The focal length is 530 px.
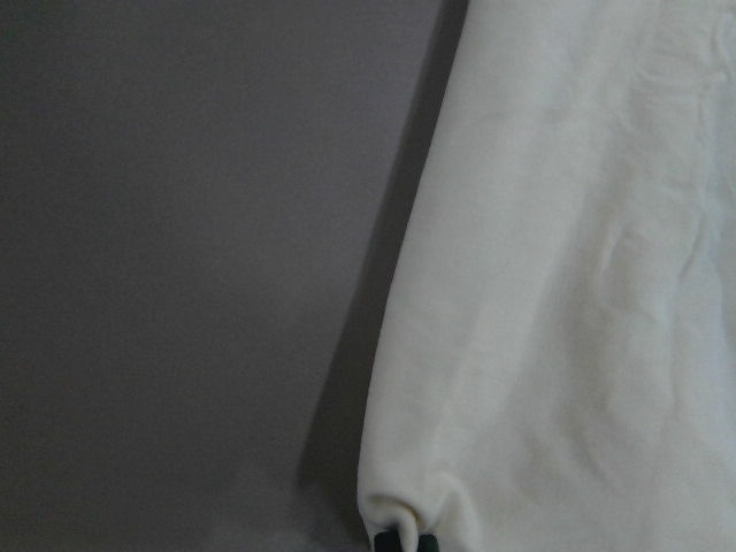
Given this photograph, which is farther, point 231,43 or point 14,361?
point 231,43

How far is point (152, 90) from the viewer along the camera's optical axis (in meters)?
0.148

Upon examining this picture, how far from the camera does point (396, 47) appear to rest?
0.173m

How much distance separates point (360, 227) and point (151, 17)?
82mm

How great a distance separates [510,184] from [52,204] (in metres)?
0.141

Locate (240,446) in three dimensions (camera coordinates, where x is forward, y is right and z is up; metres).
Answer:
(0.152, -0.036, -0.048)

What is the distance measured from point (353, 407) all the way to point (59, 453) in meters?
0.080

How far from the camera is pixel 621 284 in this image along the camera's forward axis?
0.658 ft

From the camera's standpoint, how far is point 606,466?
19.1cm

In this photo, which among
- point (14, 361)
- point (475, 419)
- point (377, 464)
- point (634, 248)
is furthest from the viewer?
point (634, 248)

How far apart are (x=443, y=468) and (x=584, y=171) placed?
0.393 ft

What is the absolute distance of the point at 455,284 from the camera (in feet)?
0.579

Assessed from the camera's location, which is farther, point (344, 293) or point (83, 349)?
point (344, 293)

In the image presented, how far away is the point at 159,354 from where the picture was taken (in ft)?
0.481

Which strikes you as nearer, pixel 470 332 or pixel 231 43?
pixel 231 43

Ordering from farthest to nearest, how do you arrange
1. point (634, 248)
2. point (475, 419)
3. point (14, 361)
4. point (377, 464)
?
point (634, 248)
point (475, 419)
point (377, 464)
point (14, 361)

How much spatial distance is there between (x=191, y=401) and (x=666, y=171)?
0.192 meters

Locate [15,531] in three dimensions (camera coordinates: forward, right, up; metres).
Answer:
(0.134, -0.089, -0.064)

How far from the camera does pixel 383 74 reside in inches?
6.74

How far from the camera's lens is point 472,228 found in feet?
0.592

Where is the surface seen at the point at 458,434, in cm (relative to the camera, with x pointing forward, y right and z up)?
(17.1, 2.9, -5.0)

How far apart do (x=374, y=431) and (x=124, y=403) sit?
2.74 inches

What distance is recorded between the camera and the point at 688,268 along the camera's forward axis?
21.1cm
